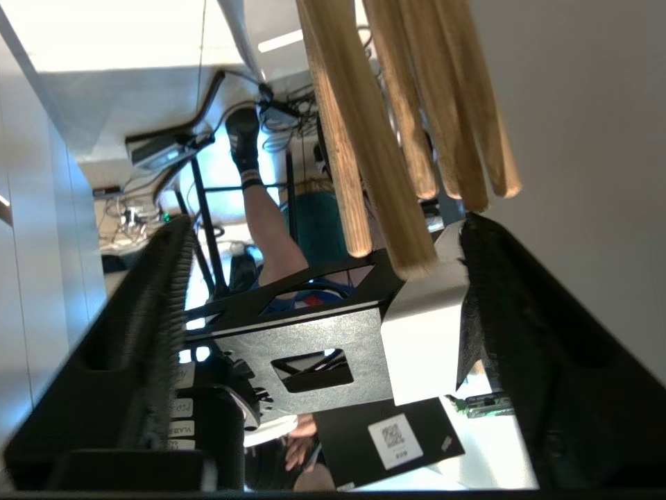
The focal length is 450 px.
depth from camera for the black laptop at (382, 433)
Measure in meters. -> about 0.997 m
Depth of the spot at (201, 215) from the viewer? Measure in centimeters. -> about 164.3 cm
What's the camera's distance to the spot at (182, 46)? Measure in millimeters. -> about 998 mm
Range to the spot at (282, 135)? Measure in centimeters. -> about 140.6 cm
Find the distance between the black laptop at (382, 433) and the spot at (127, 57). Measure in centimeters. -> about 100.3 cm
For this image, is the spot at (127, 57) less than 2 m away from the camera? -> yes
